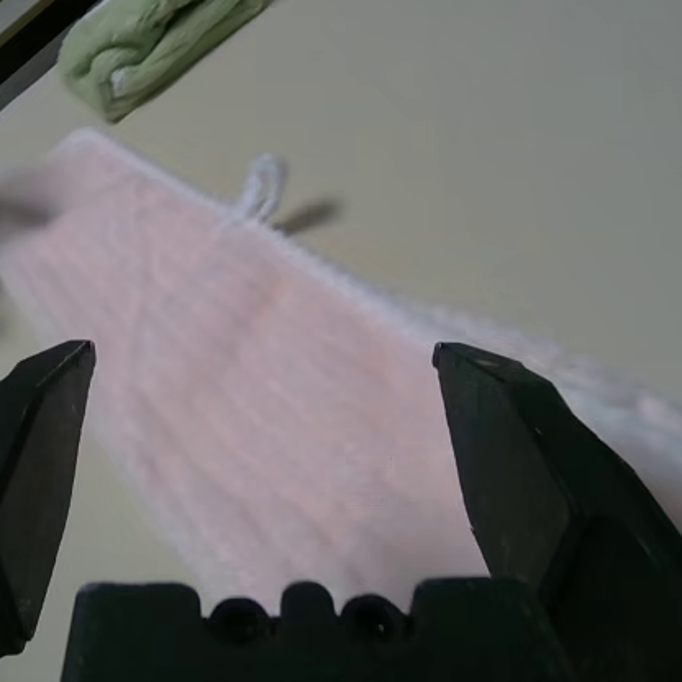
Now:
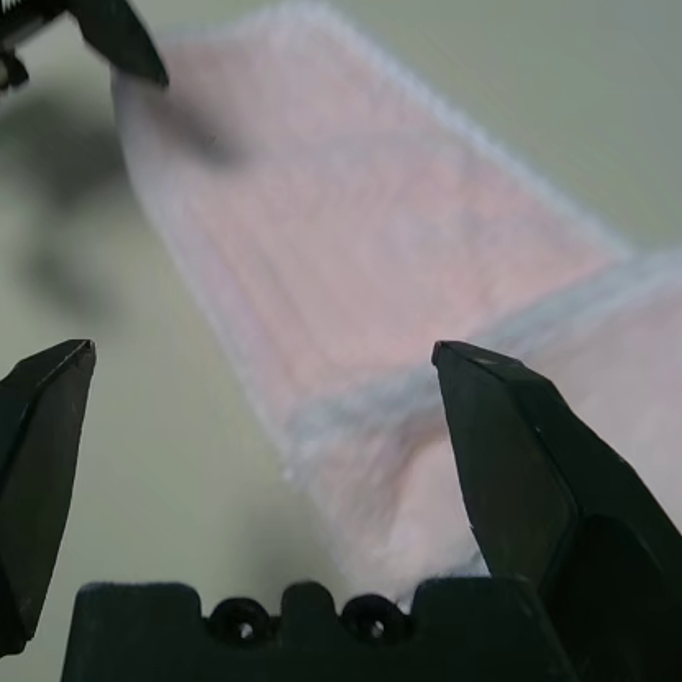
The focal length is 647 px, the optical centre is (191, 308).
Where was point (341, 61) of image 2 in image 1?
[124, 169]
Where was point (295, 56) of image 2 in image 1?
[101, 174]
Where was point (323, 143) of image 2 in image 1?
[103, 224]
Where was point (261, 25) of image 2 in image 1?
[87, 160]
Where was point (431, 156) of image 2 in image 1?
[156, 212]
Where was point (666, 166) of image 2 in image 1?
[269, 178]
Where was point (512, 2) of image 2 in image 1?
[221, 101]
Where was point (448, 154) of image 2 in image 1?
[164, 208]
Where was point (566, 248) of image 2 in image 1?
[207, 243]
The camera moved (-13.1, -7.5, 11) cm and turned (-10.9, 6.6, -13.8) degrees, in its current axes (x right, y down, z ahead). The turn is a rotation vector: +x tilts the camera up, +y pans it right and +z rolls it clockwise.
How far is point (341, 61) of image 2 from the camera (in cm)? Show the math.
In image 1: (124, 169)
Lens distortion: small
Corrected for the turn = (124, 169) rotated by (10.9, -6.6, 13.8) degrees = (95, 8)
Parallax in x = 95 − 341 = -246 px
Pixels from centre = 95 − 191 = -96 px
Depth = (focal length × move right − pixels from centre × move ahead) / parallax = (647 × (-13.1) − (-96) × 11) / (-246) = (-8475.7 − (-1056)) / (-246) = -7419.7 / (-246) = 30.2 cm
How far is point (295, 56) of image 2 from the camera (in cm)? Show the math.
In image 1: (101, 174)
Lens distortion: small
Corrected for the turn = (101, 174) rotated by (10.9, -6.6, 13.8) degrees = (69, 6)
Parallax in x = 69 − 295 = -226 px
Pixels from centre = 69 − 191 = -122 px
Depth = (focal length × move right − pixels from centre × move ahead) / parallax = (647 × (-13.1) − (-122) × 11) / (-226) = (-8475.7 − (-1342)) / (-226) = -7133.7 / (-226) = 31.6 cm
